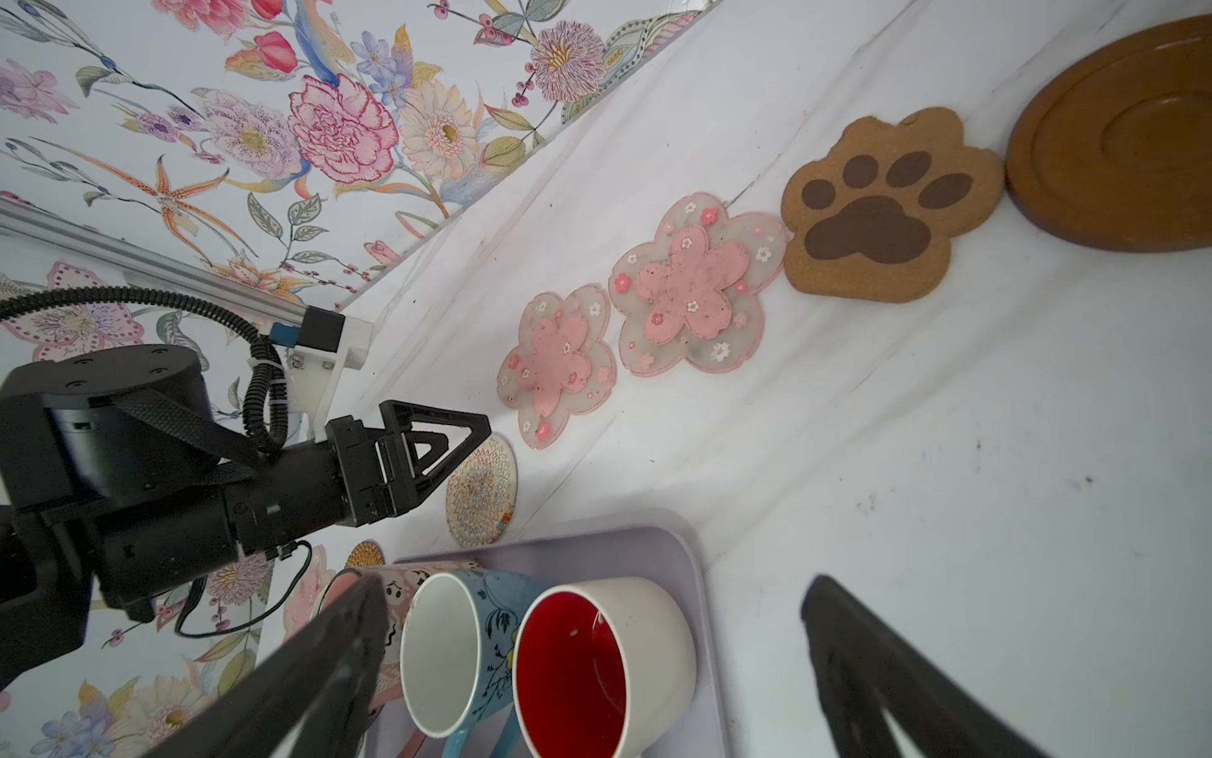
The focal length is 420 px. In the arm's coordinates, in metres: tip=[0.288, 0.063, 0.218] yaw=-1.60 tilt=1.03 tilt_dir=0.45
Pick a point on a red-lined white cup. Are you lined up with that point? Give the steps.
Red-lined white cup: pixel (600, 662)
Going straight down, the gripper lands at: (800, 568)
Gap right in the image ≈ -0.135 m
Gap up in the image ≈ -0.057 m
Image right, in the arm's axes = (cos(yaw), sin(yaw)) = (cos(-1.60), sin(-1.60)) = (-0.029, -1.000)
Image up, in the arm's axes = (-sin(yaw), cos(yaw)) = (1.000, -0.029)
Move = gap right × image right + gap up × image up = -0.135 × (-0.029, -1.000) + (-0.057) × (1.000, -0.029) = (-0.053, 0.137) m
Goal = tip + move = (0.288, 0.063) + (-0.053, 0.137) = (0.235, 0.200) m
Length of the move = √((-0.053)² + 0.137²) = 0.147 m
Lined up (within 0.02 m)? 0.147 ≥ 0.02, so no
